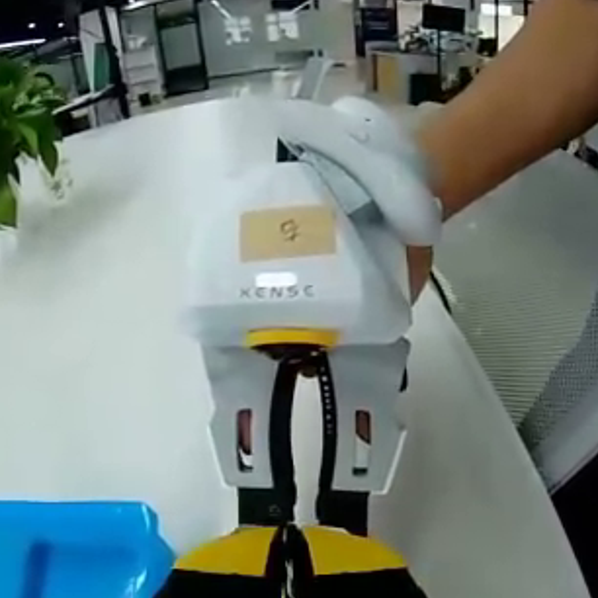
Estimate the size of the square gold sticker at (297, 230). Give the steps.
Physical span: about 2.5 cm
Opposite edges: (239, 237), (335, 227)
Span in pixels = sqrt((335 - 239)^2 + (237 - 227)^2) = 97 px
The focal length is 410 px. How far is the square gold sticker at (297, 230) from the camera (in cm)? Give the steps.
Depth = focal length * physical span / span in pixels = 410 * 2.5 / 97 = 10.6 cm
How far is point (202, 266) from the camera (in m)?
0.107
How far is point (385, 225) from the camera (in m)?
0.118
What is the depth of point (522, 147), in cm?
18.0
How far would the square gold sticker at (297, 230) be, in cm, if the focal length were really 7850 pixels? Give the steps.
Depth = focal length * physical span / span in pixels = 7850 * 2.5 / 97 = 202.3 cm
